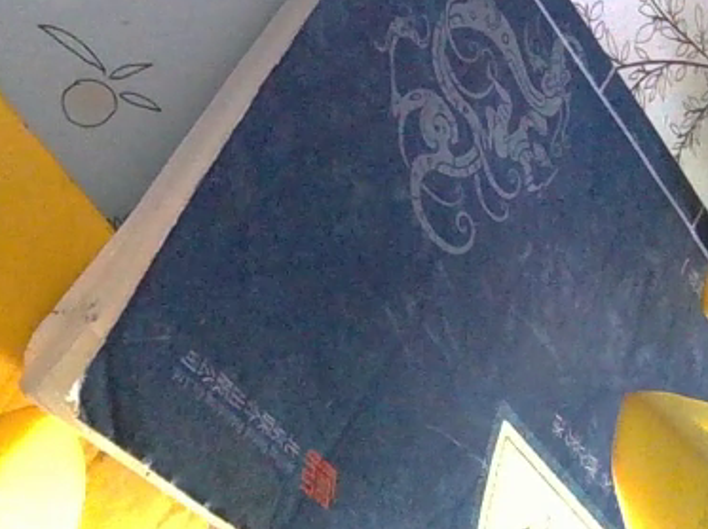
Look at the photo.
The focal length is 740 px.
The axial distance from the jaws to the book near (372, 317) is 24 mm.
